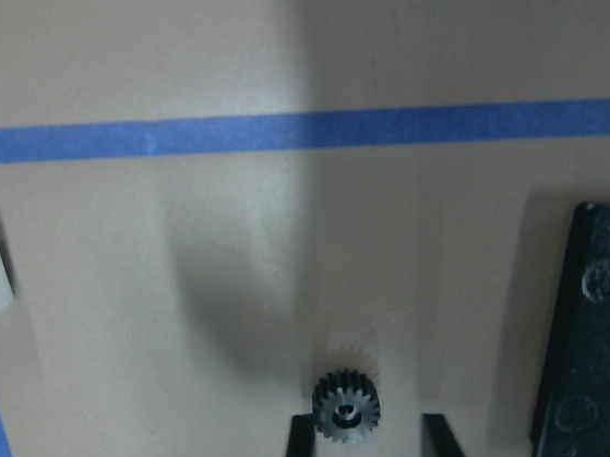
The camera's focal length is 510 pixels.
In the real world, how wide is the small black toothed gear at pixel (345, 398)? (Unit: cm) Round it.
Approx. 2 centimeters
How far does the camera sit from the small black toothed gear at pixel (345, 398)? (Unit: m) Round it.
Approx. 0.15 meters
